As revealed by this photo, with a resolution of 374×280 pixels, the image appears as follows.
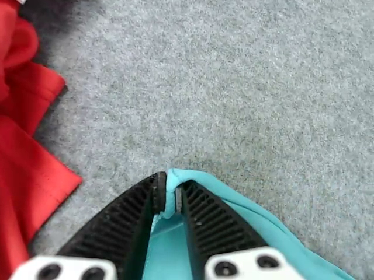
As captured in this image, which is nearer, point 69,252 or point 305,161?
point 69,252

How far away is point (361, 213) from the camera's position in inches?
7.97

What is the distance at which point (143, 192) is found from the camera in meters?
0.118

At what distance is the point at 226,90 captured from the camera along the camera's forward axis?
0.686 feet

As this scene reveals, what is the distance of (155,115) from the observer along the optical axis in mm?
193

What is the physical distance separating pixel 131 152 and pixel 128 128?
0.017m

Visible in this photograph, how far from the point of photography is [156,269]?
0.136m

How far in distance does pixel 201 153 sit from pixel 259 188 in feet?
0.162

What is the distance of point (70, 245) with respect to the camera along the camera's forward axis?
83 millimetres

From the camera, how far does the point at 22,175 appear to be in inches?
6.31

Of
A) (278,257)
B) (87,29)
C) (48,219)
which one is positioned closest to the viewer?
(278,257)

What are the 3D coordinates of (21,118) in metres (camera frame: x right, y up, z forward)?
(-0.099, 0.011, 0.168)

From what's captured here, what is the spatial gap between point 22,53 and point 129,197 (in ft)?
0.408

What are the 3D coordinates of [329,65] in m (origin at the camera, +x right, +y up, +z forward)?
(0.131, 0.062, 0.235)

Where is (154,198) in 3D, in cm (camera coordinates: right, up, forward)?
(-1.1, -2.8, 12.1)

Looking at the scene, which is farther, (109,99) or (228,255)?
(109,99)

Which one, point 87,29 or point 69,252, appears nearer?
point 69,252

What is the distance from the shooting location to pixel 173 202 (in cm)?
12.7

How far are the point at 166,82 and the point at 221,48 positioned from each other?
0.187ft

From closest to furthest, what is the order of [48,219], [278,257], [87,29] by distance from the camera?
1. [278,257]
2. [48,219]
3. [87,29]

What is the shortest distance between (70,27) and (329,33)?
0.223 m

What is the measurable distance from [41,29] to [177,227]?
170mm

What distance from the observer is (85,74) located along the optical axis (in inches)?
7.55
